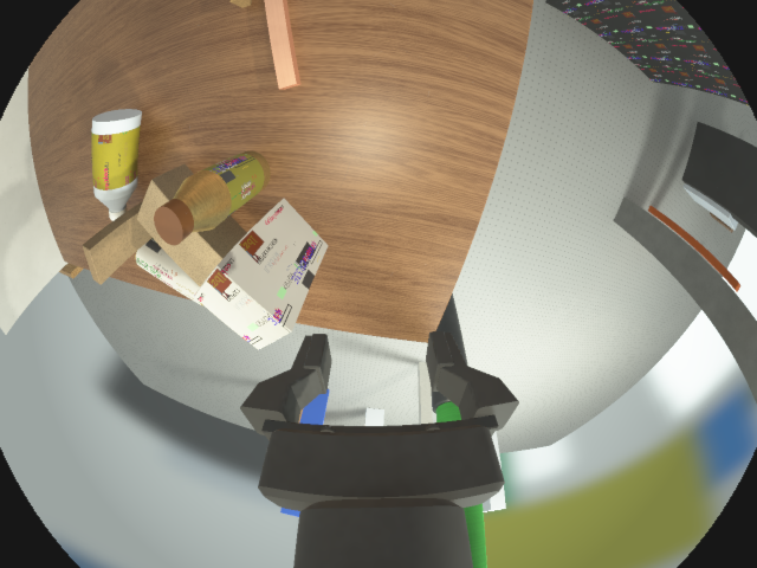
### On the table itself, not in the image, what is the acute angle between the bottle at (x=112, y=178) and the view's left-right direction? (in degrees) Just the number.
64

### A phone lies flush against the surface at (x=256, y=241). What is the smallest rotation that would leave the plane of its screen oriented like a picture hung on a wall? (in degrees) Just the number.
0

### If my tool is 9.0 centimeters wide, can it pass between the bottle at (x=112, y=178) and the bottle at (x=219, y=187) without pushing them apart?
Yes.

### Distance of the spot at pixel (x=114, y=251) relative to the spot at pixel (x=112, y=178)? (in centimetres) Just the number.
8.9

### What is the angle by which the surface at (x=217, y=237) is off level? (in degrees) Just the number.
90

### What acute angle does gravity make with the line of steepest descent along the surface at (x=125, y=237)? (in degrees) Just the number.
0

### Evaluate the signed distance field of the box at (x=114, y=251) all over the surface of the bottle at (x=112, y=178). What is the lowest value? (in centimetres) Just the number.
2.1

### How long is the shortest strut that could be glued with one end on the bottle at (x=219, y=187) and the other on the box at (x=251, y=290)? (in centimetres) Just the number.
2.2

